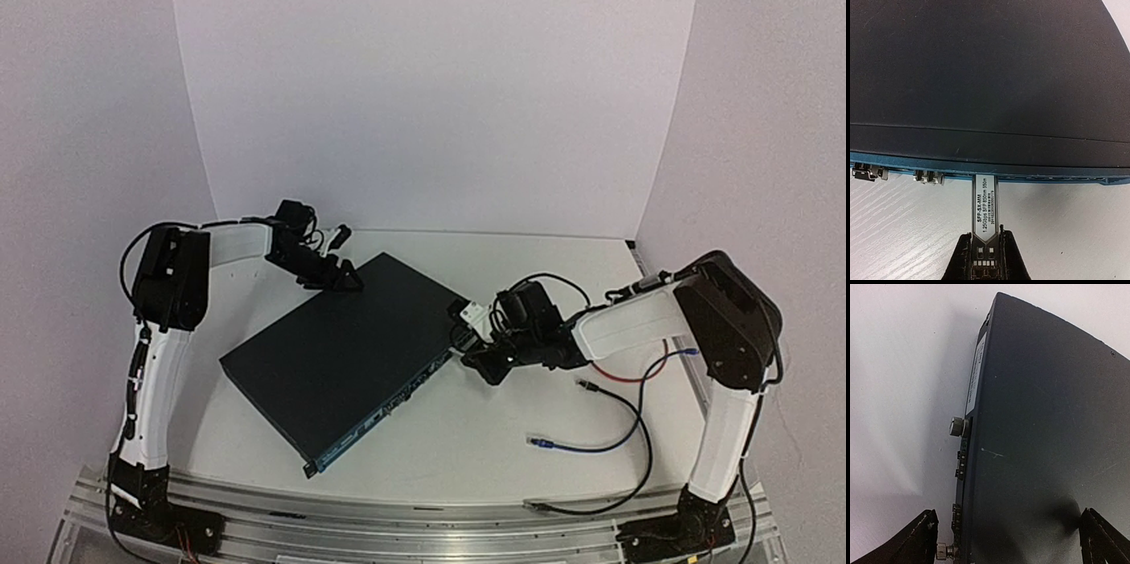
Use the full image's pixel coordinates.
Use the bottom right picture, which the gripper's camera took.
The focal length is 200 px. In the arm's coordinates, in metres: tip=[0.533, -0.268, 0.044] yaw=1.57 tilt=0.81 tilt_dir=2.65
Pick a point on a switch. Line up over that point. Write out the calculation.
Switch: pixel (1073, 430)
Spot straight below the gripper: (1008, 523)
Offset right in the image ≈ 0.030 m
Offset up in the image ≈ 0.049 m
Image right, in the arm's axes = (cos(yaw), sin(yaw)) = (cos(1.57), sin(1.57)) = (0.001, 1.000)
Image up, in the arm's axes = (-sin(yaw), cos(yaw)) = (-1.000, 0.001)
Move = offset right × image right + offset up × image up = 0.030 × (0.001, 1.000) + 0.049 × (-1.000, 0.001) = (-0.049, 0.030) m
New position = tip + move = (0.533, -0.268) + (-0.049, 0.030) = (0.484, -0.238) m
Distance to move = √((-0.049)² + 0.030²) = 0.057 m
Lined up already (within 0.02 m)? 0.057 ≥ 0.02, so no
